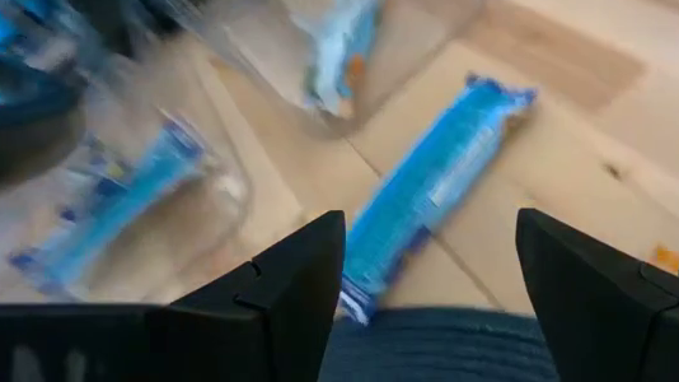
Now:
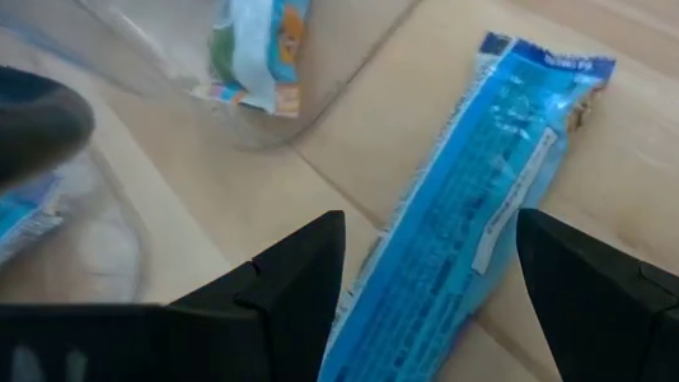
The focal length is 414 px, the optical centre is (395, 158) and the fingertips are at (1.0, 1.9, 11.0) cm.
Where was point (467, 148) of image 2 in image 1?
[439, 135]
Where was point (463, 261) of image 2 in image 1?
[425, 194]
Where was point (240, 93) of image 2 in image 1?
[319, 102]
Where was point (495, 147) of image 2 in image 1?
[455, 135]
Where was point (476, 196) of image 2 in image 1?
[439, 159]
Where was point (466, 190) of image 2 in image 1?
[434, 158]
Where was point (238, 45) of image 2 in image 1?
[320, 74]
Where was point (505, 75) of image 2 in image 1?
[472, 98]
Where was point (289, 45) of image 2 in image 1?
[351, 77]
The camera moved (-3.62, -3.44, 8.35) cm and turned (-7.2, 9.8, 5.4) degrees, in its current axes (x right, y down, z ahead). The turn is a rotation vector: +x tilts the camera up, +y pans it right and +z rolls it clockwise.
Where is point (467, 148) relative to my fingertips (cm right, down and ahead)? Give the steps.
Match in image 1: (439, 135)
Lens distortion: small
With the camera's turn undone = (439, 135) rotated by (7.2, -9.8, -5.4) degrees = (363, 82)
Shift in x = 363 - 467 = -104 px
Pixels from centre = 363 - 395 = -32 px
Depth = (focal length * move right - pixels from centre * move ahead) / shift = (414 * (-3.62) - (-32) * 8.35) / (-104) = (-1498.68 - (-267.2)) / (-104) = -1231.48 / (-104) = 11.8 cm
Right of the camera = (x - centre x) * depth / focal length = (467 - 395) * 11.8 / 414 = 2.1 cm
Down from the camera = (y - centre y) * depth / focal length = (148 - 158) * 11.8 / 414 = -0.3 cm
From the fingertips = (right, down, depth) - fingertips = (2.1, -0.3, 11.8) - (1.0, 1.9, 11.0) = (1.1, -2.2, 0.8) cm
Would the fingertips close on that exact spot? no
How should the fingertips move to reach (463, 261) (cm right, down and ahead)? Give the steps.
Match in image 1: (425, 194)
Lens distortion: small
With the camera's turn undone = (425, 194) rotated by (7.2, -9.8, -5.4) degrees = (355, 142)
Shift in y = 142 - 261 = -119 px
Pixels from centre = 142 - 158 = -16 px
Depth = (focal length * move down - pixels from centre * move ahead) / shift = (414 * (-3.44) - (-16) * 8.35) / (-119) = (-1424.16 - (-133.6)) / (-119) = -1290.56 / (-119) = 10.8 cm
Right of the camera = (x - centre x) * depth / focal length = (463 - 395) * 10.8 / 414 = 1.8 cm
Down from the camera = (y - centre y) * depth / focal length = (261 - 158) * 10.8 / 414 = 2.7 cm
From the fingertips = (right, down, depth) - fingertips = (1.8, 2.7, 10.8) - (1.0, 1.9, 11.0) = (0.8, 0.8, -0.2) cm
Would the fingertips close on that exact spot? yes
